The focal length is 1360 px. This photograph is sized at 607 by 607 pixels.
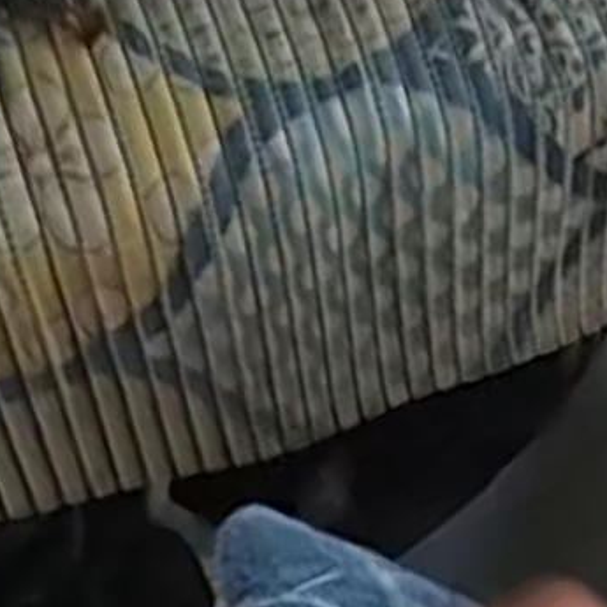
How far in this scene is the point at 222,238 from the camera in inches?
19.18

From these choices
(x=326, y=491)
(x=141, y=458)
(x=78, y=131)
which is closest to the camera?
(x=78, y=131)

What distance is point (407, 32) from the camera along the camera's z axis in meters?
0.501

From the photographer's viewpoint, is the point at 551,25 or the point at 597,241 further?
the point at 597,241

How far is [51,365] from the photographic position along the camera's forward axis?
505 mm

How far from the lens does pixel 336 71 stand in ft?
1.616

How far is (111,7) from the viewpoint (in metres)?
0.507

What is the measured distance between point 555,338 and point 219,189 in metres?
0.176

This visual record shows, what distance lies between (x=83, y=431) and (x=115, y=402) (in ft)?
0.063

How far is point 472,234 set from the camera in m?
0.525

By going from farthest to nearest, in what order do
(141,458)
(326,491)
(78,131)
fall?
(326,491)
(141,458)
(78,131)

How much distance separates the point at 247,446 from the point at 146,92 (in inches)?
5.94

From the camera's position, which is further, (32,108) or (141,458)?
(141,458)

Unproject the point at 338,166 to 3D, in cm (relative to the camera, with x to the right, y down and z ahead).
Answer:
(1.3, -4.8, 49.1)

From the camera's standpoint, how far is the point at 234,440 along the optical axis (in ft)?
1.820

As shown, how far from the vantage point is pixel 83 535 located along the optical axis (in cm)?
77.2

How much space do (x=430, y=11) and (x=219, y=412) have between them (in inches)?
6.85

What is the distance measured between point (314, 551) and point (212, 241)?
0.618ft

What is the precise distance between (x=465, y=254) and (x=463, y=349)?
2.13 inches

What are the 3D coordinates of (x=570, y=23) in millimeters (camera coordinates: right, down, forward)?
(98, -103, 505)

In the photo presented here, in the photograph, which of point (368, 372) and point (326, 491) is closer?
point (368, 372)

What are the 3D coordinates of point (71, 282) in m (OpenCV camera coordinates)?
(-0.080, -0.007, 0.483)

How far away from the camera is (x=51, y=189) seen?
1.557 feet
